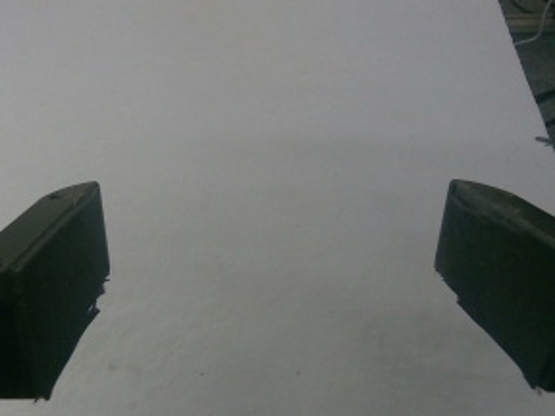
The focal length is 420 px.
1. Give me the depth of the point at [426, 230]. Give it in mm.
Approximately 146 mm
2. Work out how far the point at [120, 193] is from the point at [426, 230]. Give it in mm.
Approximately 112 mm
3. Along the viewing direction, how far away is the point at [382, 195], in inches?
Approximately 6.0 in
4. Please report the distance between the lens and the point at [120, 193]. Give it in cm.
Approximately 15.7 cm
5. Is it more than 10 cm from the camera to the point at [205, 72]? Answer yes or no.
Yes
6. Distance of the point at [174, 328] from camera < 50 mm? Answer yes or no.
No
